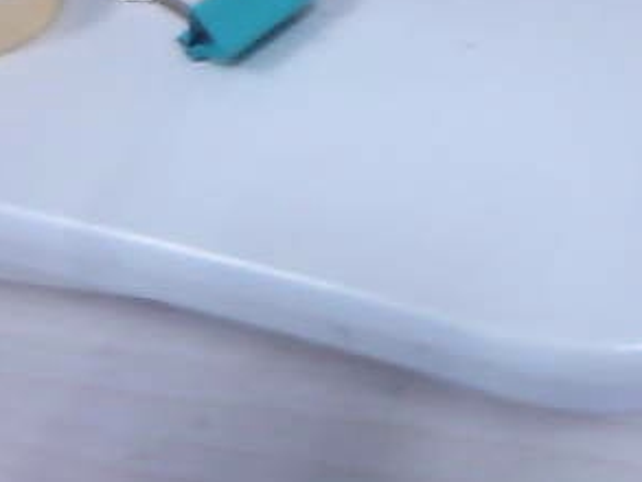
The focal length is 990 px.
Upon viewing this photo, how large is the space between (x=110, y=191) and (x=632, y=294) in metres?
0.10

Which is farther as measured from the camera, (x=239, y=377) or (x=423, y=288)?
(x=239, y=377)

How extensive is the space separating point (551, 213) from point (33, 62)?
0.381 feet

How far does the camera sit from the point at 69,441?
225 mm

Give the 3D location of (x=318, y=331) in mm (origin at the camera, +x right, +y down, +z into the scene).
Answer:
(0, 16, 172)

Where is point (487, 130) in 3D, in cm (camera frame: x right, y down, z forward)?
(3.1, -2.0, 18.2)

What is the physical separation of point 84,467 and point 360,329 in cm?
8.5

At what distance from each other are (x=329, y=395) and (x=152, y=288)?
54mm

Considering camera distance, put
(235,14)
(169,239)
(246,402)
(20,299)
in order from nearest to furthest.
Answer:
1. (169,239)
2. (235,14)
3. (246,402)
4. (20,299)

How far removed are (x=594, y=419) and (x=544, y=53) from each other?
7.7 centimetres

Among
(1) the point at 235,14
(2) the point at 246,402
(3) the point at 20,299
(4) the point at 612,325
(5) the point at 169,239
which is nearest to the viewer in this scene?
(4) the point at 612,325

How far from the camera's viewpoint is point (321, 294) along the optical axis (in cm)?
16.6

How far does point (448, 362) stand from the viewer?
161mm

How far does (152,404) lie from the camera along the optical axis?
0.747 ft

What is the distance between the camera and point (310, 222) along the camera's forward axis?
0.574ft

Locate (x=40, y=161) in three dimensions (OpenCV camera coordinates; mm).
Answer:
(-52, -15, 198)

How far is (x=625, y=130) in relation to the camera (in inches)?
6.90

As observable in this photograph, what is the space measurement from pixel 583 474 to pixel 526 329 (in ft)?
0.19

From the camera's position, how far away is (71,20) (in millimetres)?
227

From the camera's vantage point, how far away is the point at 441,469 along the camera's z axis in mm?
202

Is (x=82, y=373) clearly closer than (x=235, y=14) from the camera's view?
No

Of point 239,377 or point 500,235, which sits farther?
point 239,377

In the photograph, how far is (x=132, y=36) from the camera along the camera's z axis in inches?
8.64
